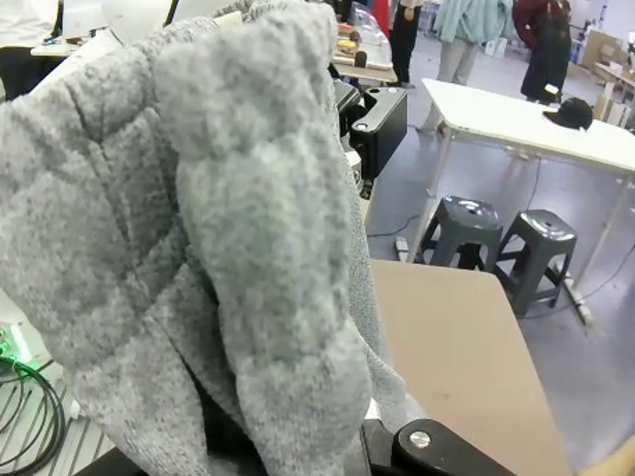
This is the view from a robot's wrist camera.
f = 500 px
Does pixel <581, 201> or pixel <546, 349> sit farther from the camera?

Probably pixel <581, 201>.

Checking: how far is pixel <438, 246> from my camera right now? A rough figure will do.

Close to 177 cm.

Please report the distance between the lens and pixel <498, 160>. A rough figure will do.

353 cm, roughly.

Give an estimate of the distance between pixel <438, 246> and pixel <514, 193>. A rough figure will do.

It comes to 156 cm.

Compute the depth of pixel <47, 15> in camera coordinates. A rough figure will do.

221 cm or so.

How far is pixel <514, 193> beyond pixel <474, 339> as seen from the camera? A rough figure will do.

Looks like 227 cm.

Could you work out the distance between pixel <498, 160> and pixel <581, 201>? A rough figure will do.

My estimate is 70 cm.

